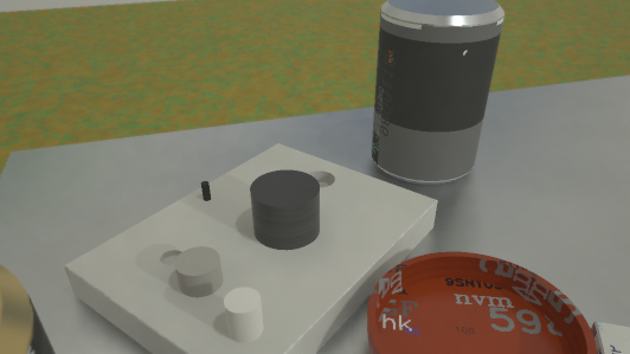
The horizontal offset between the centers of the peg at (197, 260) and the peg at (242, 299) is 38 millimeters.
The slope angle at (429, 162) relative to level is 90 deg.
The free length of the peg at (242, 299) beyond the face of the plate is 17 millimeters.
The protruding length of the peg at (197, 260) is 13 millimeters.
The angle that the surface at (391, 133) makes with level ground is 90 deg.
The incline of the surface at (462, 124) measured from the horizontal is 90 deg.
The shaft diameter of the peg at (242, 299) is 15 millimeters.
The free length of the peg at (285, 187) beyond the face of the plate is 26 millimeters.
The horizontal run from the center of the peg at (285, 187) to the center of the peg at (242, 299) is 71 millimeters.
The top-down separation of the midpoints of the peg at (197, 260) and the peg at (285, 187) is 56 millimeters.
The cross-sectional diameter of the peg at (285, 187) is 35 millimeters.
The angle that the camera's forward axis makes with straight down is 59 deg.
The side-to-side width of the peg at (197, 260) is 20 millimeters.
